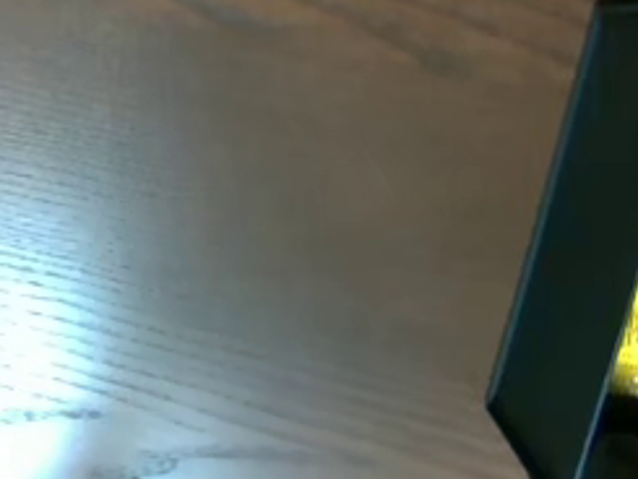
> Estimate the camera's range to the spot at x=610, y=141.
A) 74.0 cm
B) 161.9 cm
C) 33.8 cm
C)
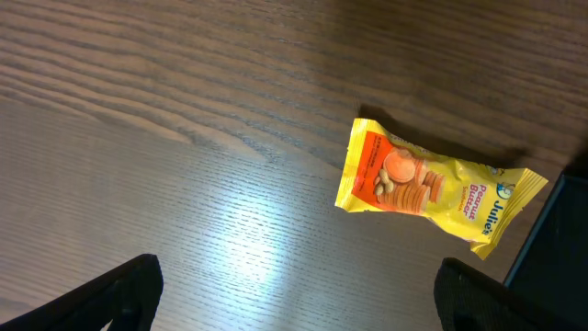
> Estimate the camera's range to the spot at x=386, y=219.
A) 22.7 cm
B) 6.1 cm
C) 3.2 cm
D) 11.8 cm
A)
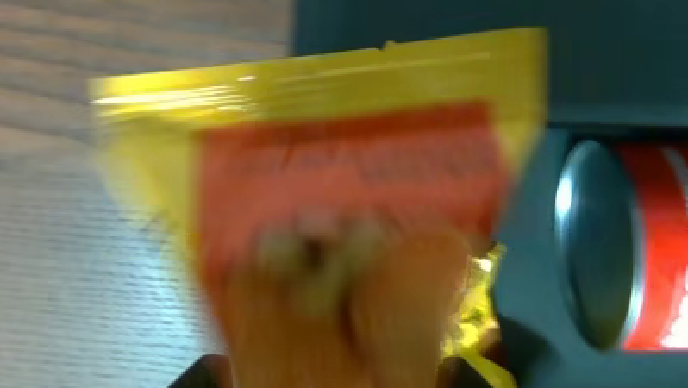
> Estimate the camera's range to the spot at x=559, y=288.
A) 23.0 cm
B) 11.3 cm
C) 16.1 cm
A)
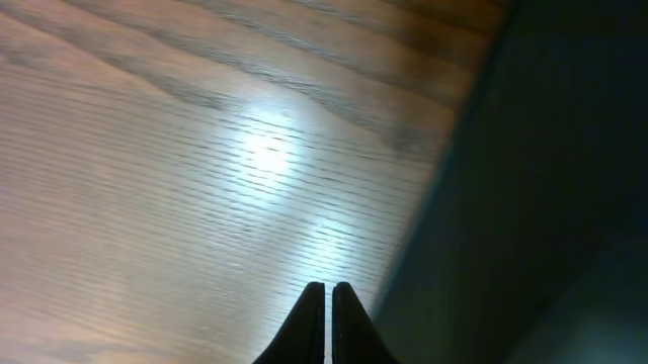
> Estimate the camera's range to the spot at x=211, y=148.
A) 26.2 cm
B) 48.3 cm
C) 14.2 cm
C)
